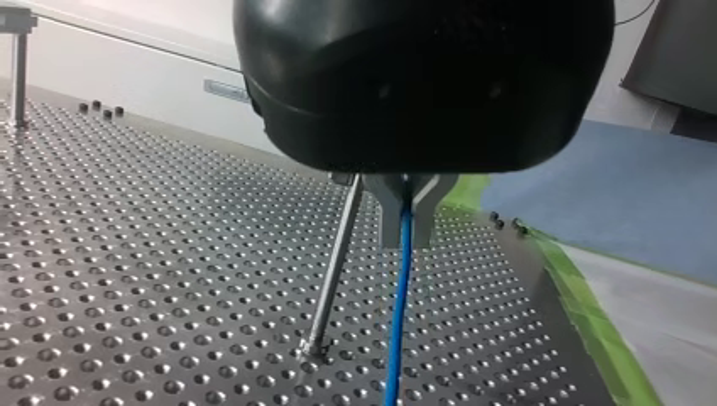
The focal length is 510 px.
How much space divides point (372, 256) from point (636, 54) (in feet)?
3.474

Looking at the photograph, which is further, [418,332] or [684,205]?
[684,205]

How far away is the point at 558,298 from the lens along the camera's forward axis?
475 millimetres

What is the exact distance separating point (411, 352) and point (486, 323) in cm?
8.7

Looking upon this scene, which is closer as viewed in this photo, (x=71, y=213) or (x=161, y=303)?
(x=161, y=303)

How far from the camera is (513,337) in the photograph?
38.1cm

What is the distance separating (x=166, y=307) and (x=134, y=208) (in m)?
0.142

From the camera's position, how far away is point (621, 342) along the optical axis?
42.6 centimetres

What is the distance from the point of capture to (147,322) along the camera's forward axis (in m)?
0.284

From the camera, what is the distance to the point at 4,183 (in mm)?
392

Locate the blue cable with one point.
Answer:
[398,312]

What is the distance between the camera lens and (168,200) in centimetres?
44.4

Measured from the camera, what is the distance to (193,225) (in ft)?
1.347

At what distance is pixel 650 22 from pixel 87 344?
1318mm

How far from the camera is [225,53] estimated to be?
1147mm

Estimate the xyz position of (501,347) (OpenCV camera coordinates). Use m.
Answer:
(0.097, 0.091, 0.364)

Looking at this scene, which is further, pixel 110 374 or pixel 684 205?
pixel 684 205

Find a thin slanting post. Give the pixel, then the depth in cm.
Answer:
(333, 276), 28.4 cm

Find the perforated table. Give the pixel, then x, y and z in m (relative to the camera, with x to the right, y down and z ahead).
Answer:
(127, 254), at (-0.158, 0.024, 0.344)

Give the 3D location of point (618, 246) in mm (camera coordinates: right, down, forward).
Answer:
(380, 41, 774)
